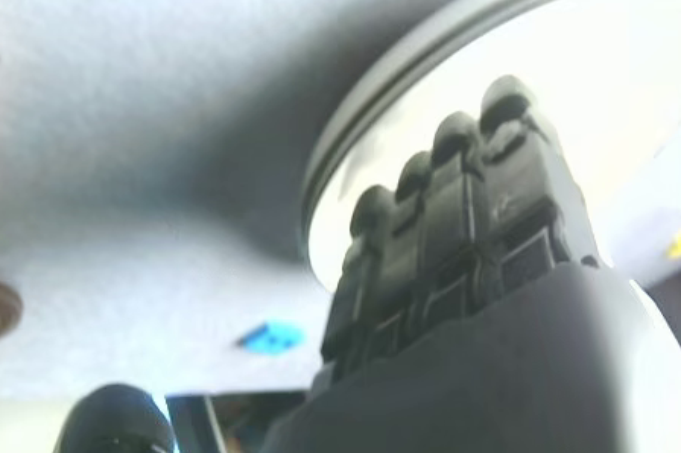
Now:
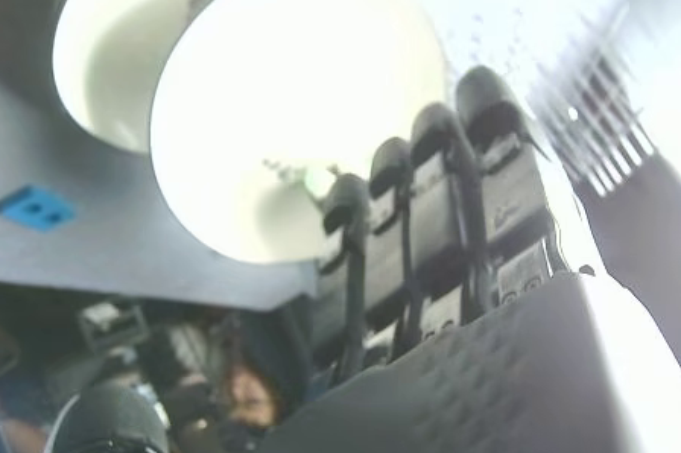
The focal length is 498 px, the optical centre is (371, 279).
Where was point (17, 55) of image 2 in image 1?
[260, 229]
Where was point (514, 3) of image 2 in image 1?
out of view
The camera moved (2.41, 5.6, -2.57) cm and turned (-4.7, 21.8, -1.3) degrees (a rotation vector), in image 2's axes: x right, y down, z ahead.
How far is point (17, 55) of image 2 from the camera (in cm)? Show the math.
In image 1: (260, 229)
Lens distortion: small
Without the rotation = (260, 229) rotated by (4.7, -21.8, 1.3) degrees = (29, 168)
Parallax in y = 168 - 55 = 113 px
Pixels from centre = 168 - 279 = -111 px
Depth = (focal length * move down - pixels from centre * move ahead) / parallax = (498 * 5.6 - (-111) * (-2.57)) / 113 = (2788.8 - 285.27) / 113 = 2503.53 / 113 = 22.2 cm
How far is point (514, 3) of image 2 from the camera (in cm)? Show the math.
In image 1: out of view, so can't triangulate
Depth ≈ 39.8 cm
